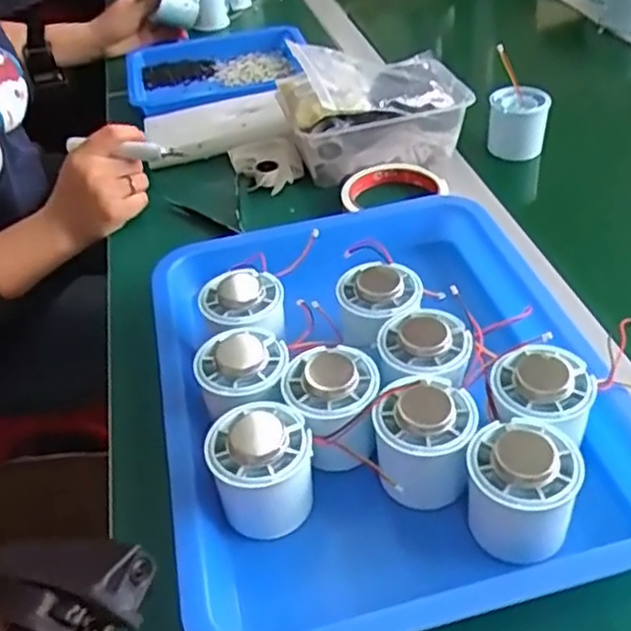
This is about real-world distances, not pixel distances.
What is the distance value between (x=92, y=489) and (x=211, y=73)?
1.683 ft

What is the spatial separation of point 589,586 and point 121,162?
49.0cm

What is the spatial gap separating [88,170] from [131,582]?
1.387 feet

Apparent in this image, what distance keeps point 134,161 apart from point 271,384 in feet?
1.015

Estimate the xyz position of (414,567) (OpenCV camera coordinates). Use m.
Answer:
(0.054, 0.138, 0.397)

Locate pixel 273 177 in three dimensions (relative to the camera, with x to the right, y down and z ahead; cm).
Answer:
(-3.9, -12.8, 65.7)

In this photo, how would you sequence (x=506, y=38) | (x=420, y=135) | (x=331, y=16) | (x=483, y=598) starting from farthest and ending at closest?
(x=506, y=38) > (x=331, y=16) > (x=420, y=135) > (x=483, y=598)

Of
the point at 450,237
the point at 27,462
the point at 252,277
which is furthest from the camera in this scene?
the point at 27,462

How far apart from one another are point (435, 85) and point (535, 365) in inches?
13.53

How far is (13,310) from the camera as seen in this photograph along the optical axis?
662 mm

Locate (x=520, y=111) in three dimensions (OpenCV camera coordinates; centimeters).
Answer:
(18.8, -18.7, 64.7)

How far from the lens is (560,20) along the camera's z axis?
1256mm

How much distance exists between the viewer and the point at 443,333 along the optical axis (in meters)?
0.417

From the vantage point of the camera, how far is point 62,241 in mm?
630

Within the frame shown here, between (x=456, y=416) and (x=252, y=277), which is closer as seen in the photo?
(x=456, y=416)

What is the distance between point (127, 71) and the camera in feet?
3.117

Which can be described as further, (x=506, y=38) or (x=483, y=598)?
(x=506, y=38)

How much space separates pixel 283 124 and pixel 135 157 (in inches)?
6.13

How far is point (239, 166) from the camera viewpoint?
0.701 m

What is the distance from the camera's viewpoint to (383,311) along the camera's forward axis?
17.64 inches

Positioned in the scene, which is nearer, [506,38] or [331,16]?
[331,16]

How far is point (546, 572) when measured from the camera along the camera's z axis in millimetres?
337

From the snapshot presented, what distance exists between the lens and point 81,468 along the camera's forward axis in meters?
0.853
